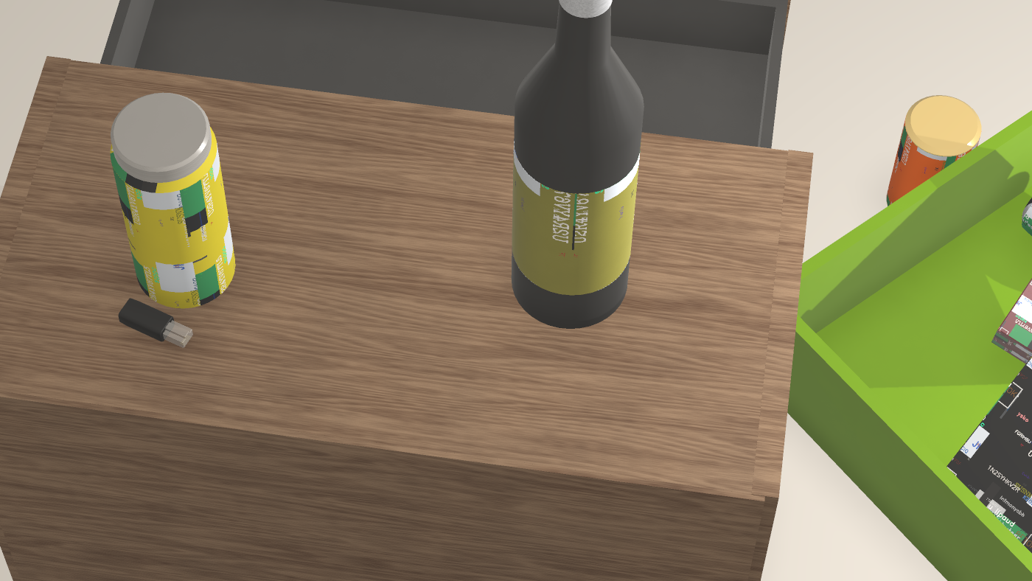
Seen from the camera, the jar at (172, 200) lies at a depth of 1.43 metres.
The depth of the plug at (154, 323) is 1.51 metres.
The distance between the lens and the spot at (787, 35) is 2.26 metres.
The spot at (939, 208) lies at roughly 2.05 metres from the camera.
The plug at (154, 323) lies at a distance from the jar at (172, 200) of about 0.12 metres.
